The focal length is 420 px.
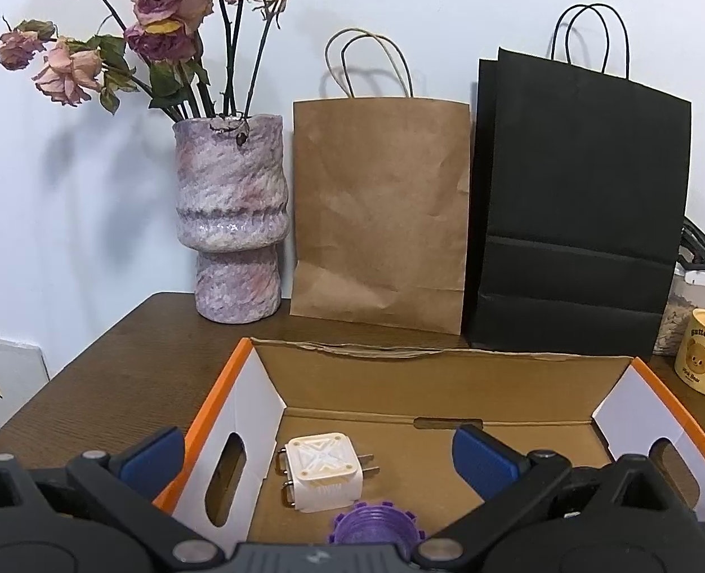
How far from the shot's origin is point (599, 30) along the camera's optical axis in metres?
0.41

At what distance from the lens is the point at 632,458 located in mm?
84

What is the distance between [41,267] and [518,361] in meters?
0.78

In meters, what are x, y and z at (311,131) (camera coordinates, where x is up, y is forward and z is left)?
(0.185, 0.476, 0.047)

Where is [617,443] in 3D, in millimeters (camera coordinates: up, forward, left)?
(-123, 280, -223)

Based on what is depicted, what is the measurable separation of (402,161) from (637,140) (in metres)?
0.28

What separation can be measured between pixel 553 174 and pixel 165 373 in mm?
445

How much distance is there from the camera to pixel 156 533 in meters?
0.06

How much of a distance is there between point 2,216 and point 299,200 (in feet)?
2.00

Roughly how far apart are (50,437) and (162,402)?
0.11 metres

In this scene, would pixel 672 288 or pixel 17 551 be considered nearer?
pixel 17 551

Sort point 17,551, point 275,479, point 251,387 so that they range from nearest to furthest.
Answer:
point 17,551 < point 275,479 < point 251,387

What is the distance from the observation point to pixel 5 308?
26.31 inches

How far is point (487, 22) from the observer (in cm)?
43.6

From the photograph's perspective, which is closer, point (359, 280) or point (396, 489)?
point (396, 489)

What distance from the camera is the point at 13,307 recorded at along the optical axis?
0.67 metres

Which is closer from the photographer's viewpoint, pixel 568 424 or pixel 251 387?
pixel 251 387

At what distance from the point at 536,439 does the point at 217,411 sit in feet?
0.83

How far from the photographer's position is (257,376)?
11.74 inches

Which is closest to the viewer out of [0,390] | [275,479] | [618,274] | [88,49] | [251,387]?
[275,479]

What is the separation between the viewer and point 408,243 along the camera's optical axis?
18.56 inches

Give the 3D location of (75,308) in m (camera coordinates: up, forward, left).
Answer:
(-0.030, 0.645, 0.501)

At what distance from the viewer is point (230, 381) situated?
10.17 inches
